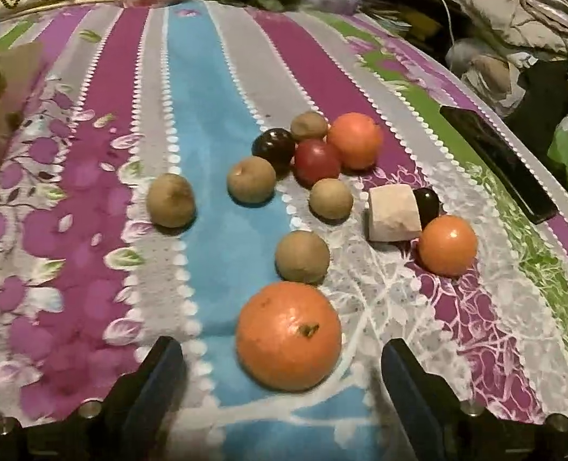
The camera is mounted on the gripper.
Prompt: Of the bed at pixel (201,76) and the surface at (294,441), which is a longer way from the camera?
Response: bed at pixel (201,76)

Prompt: how far away is the big orange at pixel (289,335) from the camera in this shot
[cm] Leave out the unit.
Response: 11.1

Prompt: How far apart are the surface at (282,151) and the big orange at pixel (289,335) in real space, point to point? [cm] Leave out the unit.
Response: 11.7

Prompt: is the black phone at pixel (497,162) more distant from the lens than the surface at (398,438)
Response: yes

Prompt: Hey, which is nearer the camera, the surface at (393,294) or the surface at (282,151)?
Response: surface at (393,294)

